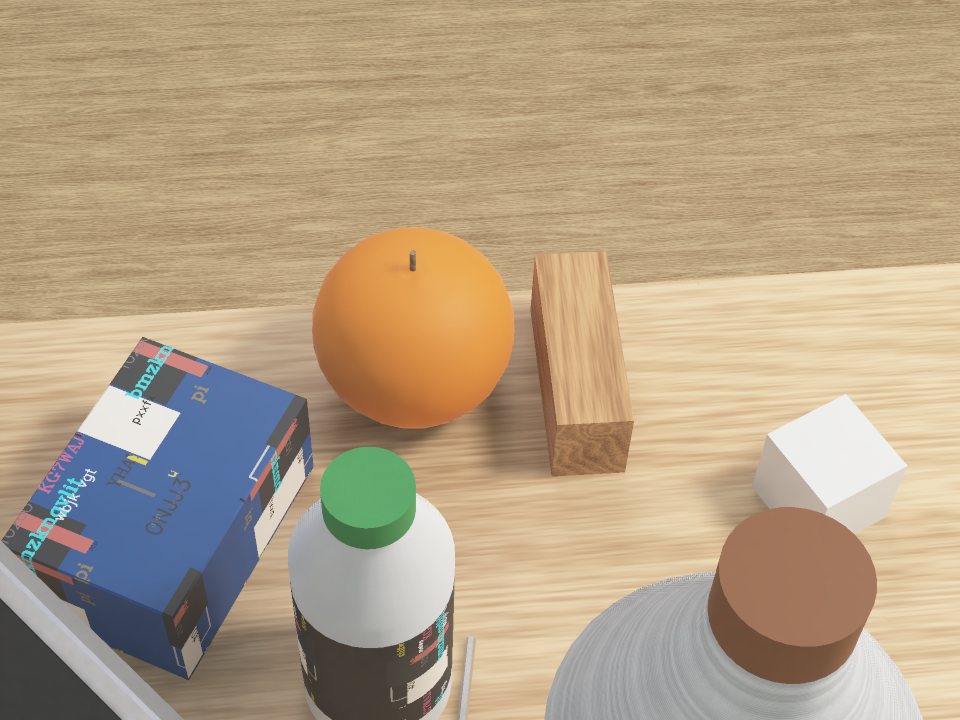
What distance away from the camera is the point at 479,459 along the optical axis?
706 mm

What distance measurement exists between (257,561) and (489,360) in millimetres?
121

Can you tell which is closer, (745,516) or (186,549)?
(186,549)

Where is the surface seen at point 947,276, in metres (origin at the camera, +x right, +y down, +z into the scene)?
(0.211, -0.038, 0.770)

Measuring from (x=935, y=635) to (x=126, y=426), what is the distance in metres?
0.323

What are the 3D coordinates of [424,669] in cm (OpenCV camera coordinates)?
(-1.9, 10.7, 59.1)

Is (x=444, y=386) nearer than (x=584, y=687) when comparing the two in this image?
No

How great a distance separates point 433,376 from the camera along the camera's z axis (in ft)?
2.172

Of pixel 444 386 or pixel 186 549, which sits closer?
pixel 186 549

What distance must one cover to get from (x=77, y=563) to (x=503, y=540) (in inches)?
6.65

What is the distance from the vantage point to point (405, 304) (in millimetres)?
659

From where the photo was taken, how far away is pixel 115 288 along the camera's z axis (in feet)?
5.960

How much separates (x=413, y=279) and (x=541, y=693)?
16.6cm

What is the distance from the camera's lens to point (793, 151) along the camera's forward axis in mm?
1959

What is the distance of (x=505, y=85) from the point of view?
6.593 feet

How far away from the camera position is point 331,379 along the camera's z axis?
682mm

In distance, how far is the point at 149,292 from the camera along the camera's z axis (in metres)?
1.814
